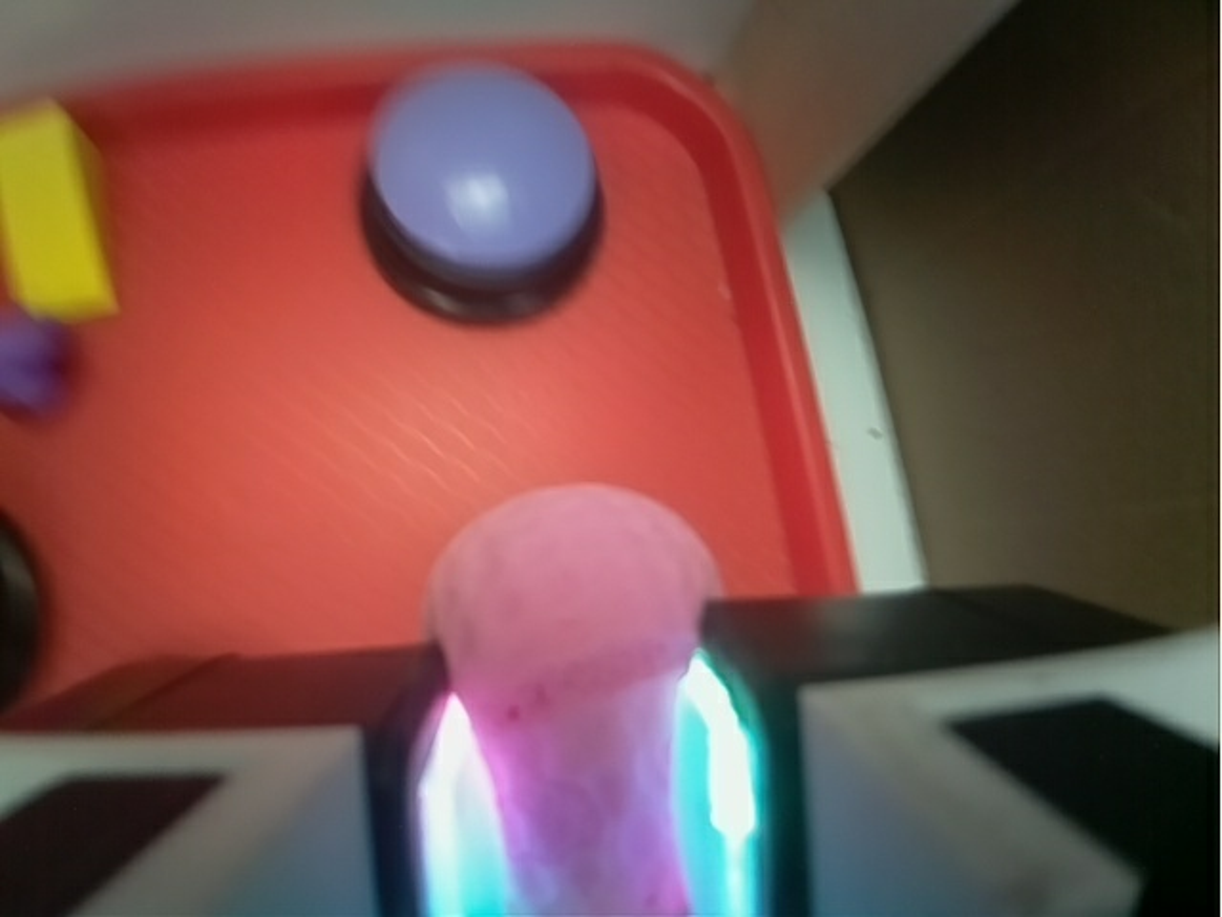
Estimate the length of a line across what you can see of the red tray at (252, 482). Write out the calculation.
Actual size ≈ 25.0 cm
Edges: (76, 390), (790, 298)
Size in the image = √((790 - 76)² + (390 - 298)²) = 720 px
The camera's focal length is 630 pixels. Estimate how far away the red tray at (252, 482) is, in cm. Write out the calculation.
Distance = focal length × actual size / size in the image = 630 × 25.0 / 720 = 21.9 cm
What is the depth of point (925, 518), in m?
0.241
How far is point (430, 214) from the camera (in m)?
0.197
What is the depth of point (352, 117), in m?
0.224
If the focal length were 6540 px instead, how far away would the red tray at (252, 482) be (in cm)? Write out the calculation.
Distance = focal length × actual size / size in the image = 6540 × 25.0 / 720 = 227.1 cm
